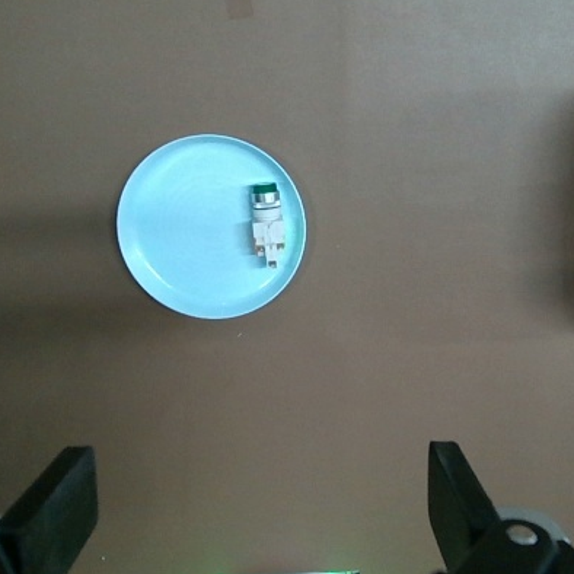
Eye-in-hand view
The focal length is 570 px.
Q: How far from the camera would you say the blue plate at pixel <184, 209> is, in metres?
A: About 0.565 m.
Q: Measure the width of the blue plate at pixel <184, 209> from the image. (Unit: metres)
A: About 0.187 m.
